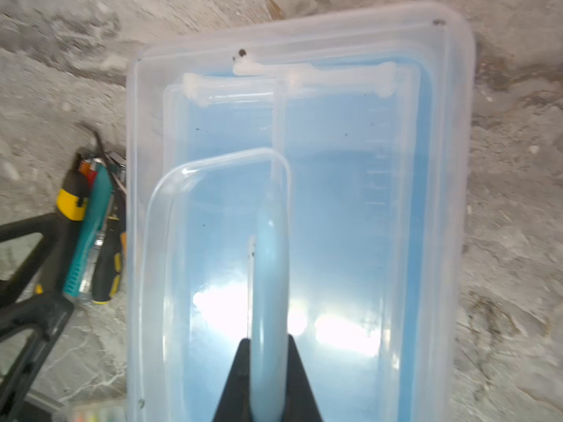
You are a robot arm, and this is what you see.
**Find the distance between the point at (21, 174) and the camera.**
0.305 meters

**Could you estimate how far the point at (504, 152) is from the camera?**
0.213 meters

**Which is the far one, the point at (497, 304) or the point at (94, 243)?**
The point at (94, 243)

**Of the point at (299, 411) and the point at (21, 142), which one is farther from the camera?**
The point at (21, 142)

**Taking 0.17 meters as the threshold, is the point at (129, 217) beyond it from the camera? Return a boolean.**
True

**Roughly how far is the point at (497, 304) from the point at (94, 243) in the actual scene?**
0.370 meters

